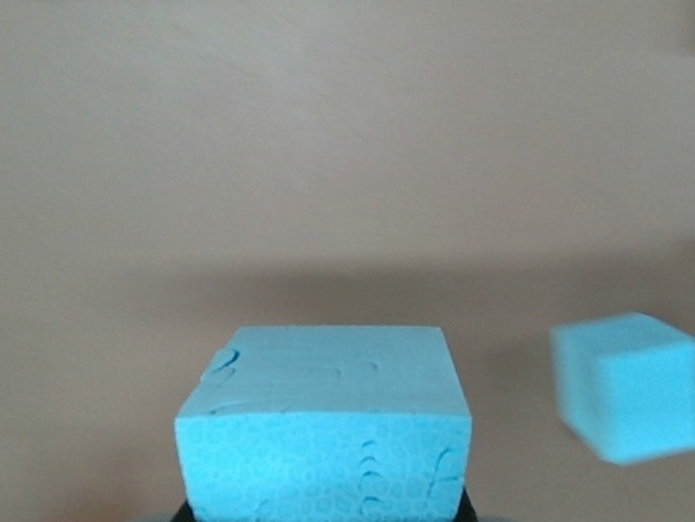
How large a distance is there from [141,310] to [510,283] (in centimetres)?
21.6

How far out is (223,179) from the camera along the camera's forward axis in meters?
0.328

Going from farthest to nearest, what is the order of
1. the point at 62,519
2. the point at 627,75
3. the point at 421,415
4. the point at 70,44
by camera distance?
the point at 62,519 → the point at 627,75 → the point at 70,44 → the point at 421,415

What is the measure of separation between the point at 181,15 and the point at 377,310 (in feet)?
0.632

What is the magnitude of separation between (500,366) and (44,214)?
0.906 feet

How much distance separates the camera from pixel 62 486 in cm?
35.3

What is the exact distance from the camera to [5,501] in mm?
352

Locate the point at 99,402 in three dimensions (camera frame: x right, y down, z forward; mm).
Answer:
(-144, 82, 345)

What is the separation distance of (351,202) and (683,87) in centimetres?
20.8

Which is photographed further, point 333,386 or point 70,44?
point 70,44

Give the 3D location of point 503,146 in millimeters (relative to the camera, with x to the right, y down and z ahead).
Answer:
(90, -66, 336)

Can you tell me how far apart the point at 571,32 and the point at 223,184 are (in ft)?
0.700

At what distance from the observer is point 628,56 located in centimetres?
33.2

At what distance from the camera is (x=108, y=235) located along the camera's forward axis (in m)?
0.329

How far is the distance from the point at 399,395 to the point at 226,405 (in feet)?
0.119

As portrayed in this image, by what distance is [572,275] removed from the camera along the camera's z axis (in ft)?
1.158

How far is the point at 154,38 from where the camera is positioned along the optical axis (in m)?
0.312

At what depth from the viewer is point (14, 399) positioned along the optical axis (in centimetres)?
34.1

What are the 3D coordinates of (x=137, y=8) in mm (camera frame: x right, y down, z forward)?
(-109, -131, 309)

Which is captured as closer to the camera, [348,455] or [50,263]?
[348,455]

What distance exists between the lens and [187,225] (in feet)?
1.086

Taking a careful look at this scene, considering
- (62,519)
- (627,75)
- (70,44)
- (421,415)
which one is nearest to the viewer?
(421,415)

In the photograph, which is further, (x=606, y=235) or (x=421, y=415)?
(x=606, y=235)
